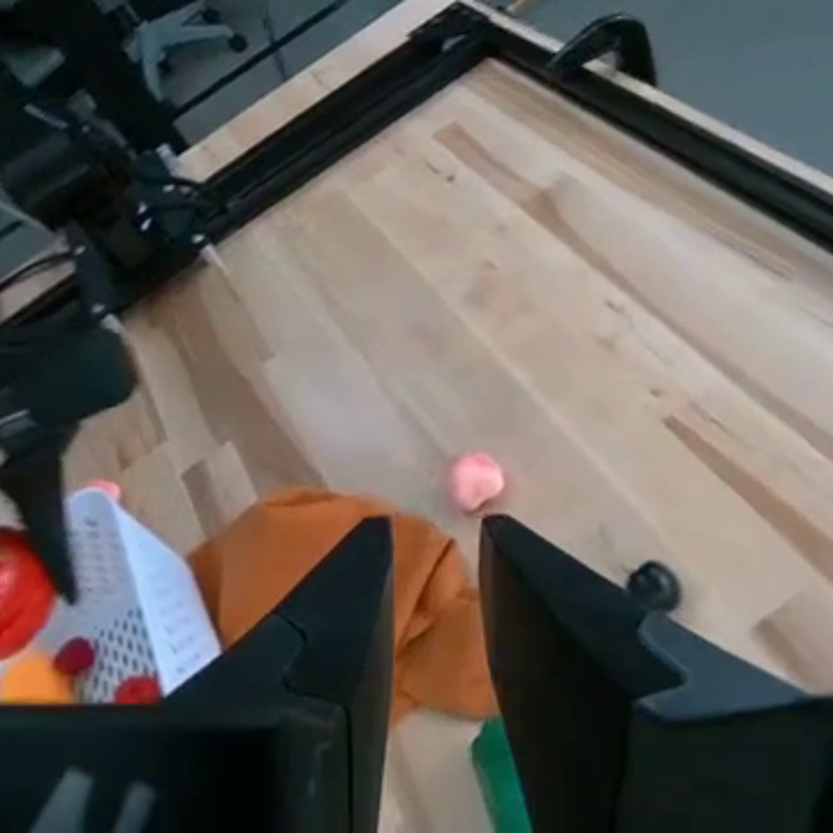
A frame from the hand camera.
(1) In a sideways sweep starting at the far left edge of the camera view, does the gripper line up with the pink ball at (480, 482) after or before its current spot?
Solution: after
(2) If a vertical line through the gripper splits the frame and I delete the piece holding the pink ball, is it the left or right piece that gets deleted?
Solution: right
